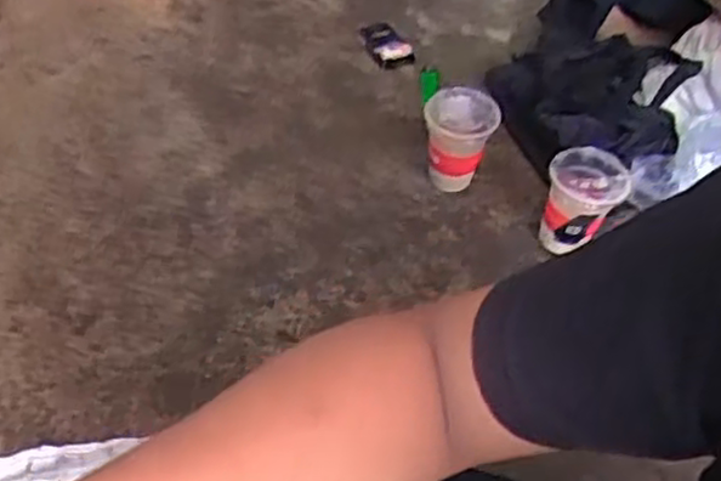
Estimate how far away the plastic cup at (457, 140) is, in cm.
112.9
